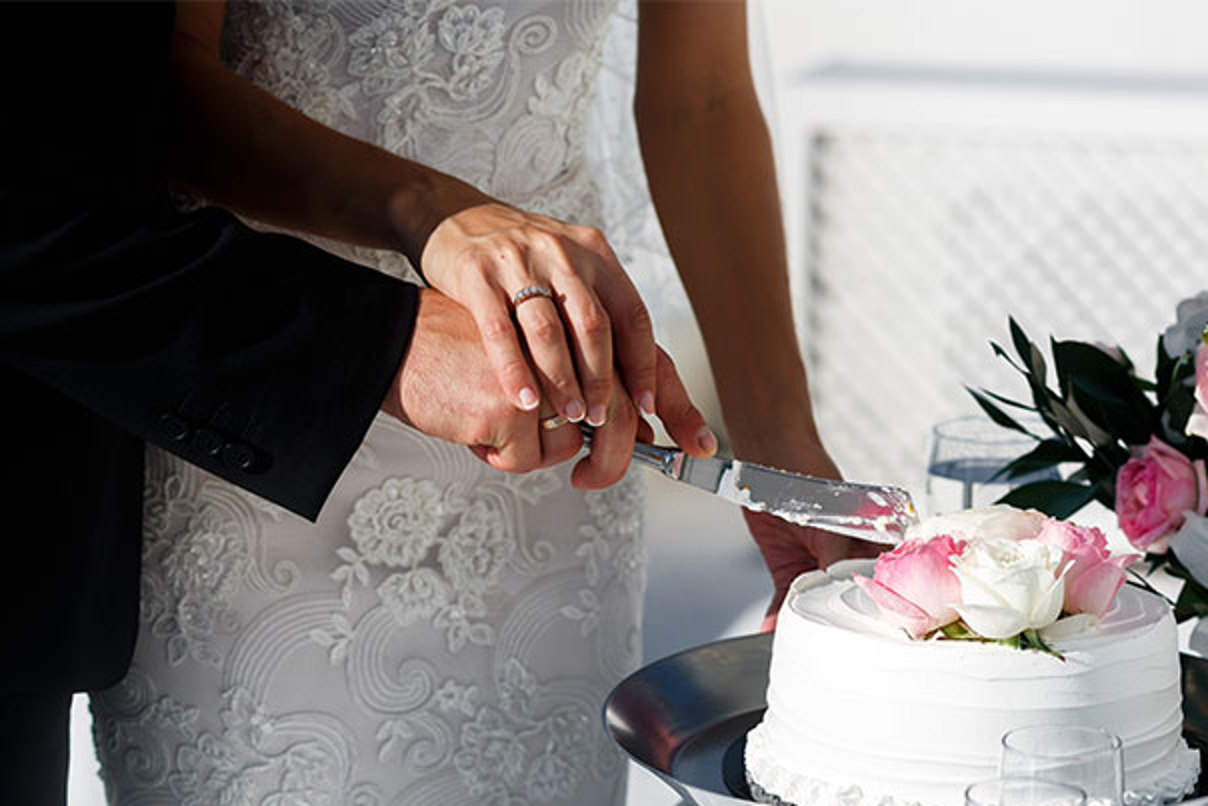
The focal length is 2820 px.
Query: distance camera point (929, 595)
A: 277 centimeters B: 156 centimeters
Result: B: 156 centimeters
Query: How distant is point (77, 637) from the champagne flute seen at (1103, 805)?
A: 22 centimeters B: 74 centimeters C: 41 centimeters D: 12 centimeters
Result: B: 74 centimeters
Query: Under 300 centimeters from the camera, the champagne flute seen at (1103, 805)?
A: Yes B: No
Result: A: Yes
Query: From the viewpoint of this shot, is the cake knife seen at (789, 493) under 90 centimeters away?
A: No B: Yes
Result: A: No
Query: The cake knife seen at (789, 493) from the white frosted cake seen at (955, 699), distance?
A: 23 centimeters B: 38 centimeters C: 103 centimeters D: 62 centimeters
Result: A: 23 centimeters
